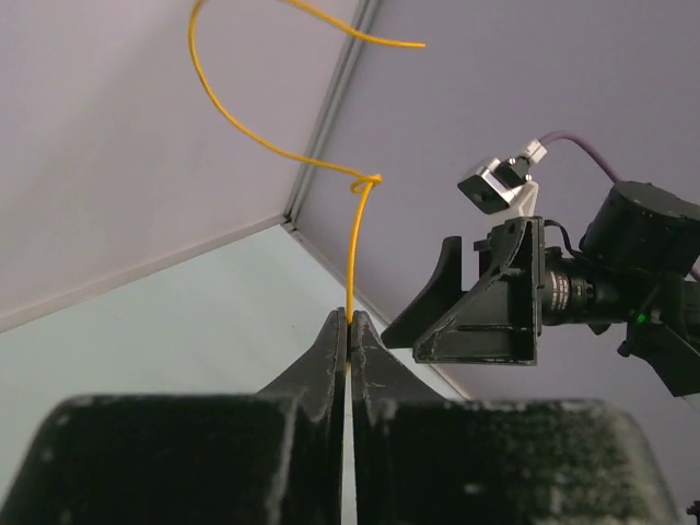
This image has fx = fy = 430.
The point at <551, 79> sits 64 centimetres from the camera.
The distance of the point at <59, 326> from the point at <365, 136> is about 65 centimetres.
The real-world distance between the point at <551, 79> and the point at <245, 289> is approximately 65 centimetres.
Between the point at <245, 289> and the point at <108, 369>, the greater distance from the camera belongs to the point at <245, 289>.
Depth-wise, of the point at <672, 340> and the point at <231, 65>, the nearer is the point at <672, 340>.
The distance separating the point at <672, 340> and the point at <231, 65> is roughly 65 centimetres.
Seen from the camera, the point at <365, 136> lies at a depth of 88 centimetres.
